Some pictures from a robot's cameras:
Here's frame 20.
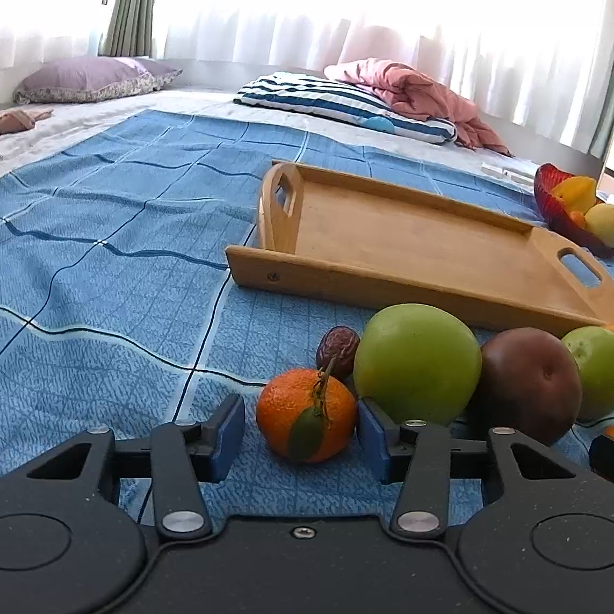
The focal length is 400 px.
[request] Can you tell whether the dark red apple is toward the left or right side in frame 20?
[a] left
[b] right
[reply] [b]
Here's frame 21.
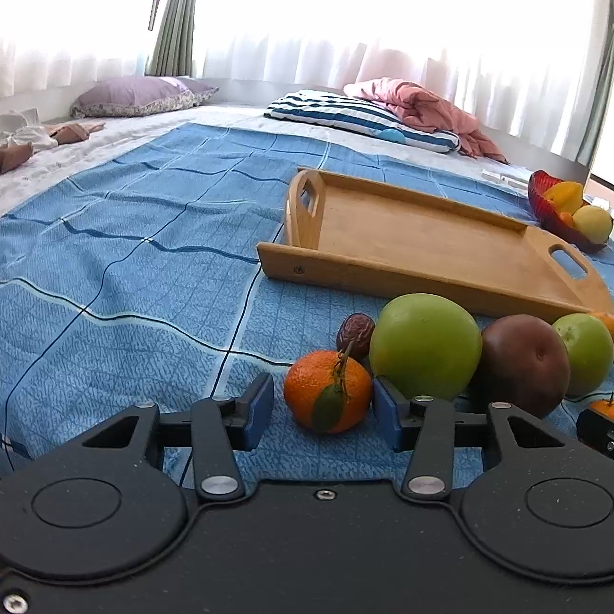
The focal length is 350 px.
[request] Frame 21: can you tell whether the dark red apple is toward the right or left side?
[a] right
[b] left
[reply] [a]
